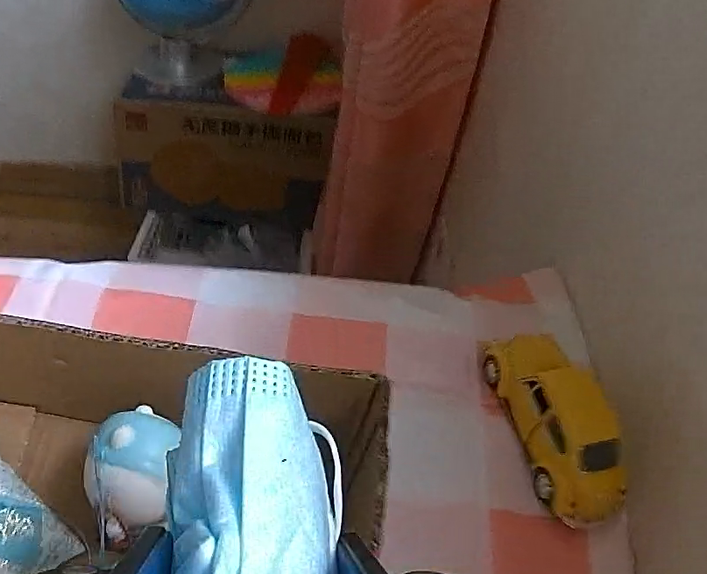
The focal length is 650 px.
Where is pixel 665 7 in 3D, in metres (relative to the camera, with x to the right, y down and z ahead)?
(0.191, -0.174, 0.339)

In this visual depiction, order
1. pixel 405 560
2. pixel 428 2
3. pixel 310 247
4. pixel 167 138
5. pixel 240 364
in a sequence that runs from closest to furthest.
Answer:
1. pixel 240 364
2. pixel 405 560
3. pixel 428 2
4. pixel 167 138
5. pixel 310 247

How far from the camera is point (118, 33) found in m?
1.048

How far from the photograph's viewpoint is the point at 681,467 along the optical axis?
0.285 meters

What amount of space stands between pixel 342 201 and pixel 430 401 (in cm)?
51.4

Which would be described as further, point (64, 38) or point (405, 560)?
point (64, 38)

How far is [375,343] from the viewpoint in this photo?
374 mm

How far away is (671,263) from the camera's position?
12.82 inches

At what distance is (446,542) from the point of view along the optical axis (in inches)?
11.46

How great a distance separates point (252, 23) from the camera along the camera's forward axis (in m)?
1.055

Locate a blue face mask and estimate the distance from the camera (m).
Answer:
(250,539), 0.116 m

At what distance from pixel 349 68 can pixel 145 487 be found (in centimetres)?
60.7

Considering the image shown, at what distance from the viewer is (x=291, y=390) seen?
147mm

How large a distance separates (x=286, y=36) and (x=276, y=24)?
0.098 feet

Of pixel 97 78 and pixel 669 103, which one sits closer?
pixel 669 103

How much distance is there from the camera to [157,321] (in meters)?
0.359

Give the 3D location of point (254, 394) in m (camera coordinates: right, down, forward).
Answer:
(-0.022, 0.024, 0.141)

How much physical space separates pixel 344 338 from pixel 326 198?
1.946 feet
